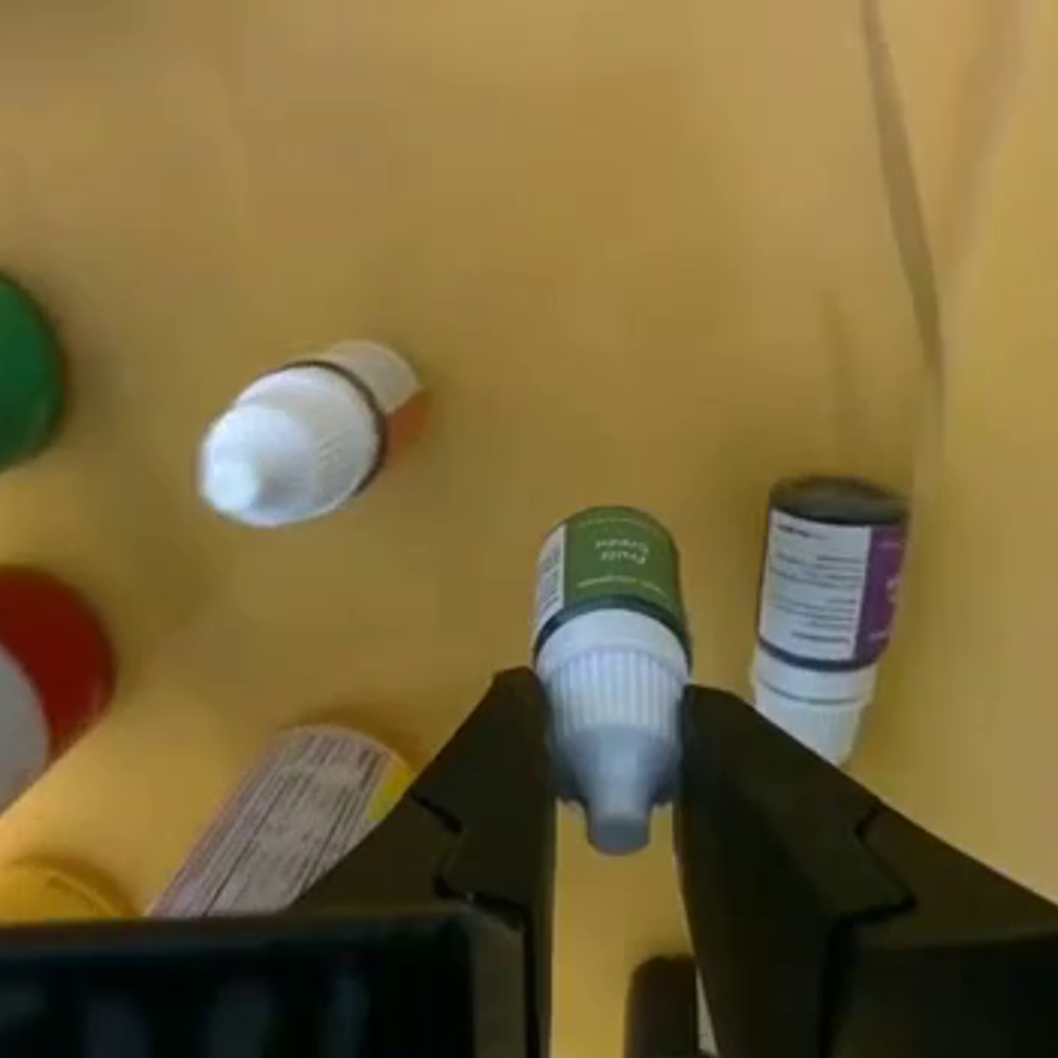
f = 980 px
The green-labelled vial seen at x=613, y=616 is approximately 0.015m in width.
